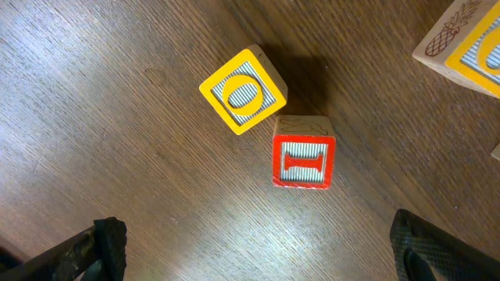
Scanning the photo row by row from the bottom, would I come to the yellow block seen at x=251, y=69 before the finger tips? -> No.
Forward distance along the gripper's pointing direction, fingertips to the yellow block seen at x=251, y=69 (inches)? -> Looks like 1.7 in.
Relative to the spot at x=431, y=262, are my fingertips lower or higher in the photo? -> In the photo, the fingertips appear higher than the spot at x=431, y=262.
